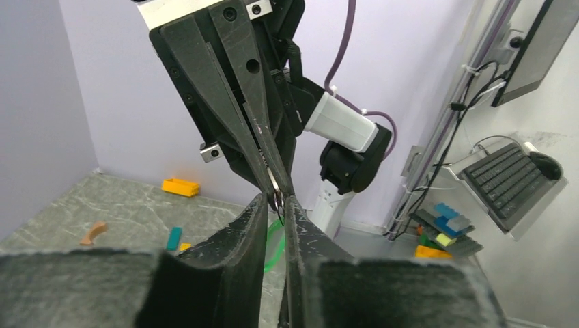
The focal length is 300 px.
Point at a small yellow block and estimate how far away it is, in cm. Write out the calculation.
Location: (186, 188)
Opposite edges: (162, 183), (198, 191)
Span in the image = √((198 − 162)² + (191 − 183)²) = 37 px
Physical span ≈ 11.6 cm
Distance = focal length × physical span / span in the image = 300 × 11.6 / 37 = 94.1 cm
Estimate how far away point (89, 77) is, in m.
0.837
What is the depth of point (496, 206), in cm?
59.9
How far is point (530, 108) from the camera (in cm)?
86.2
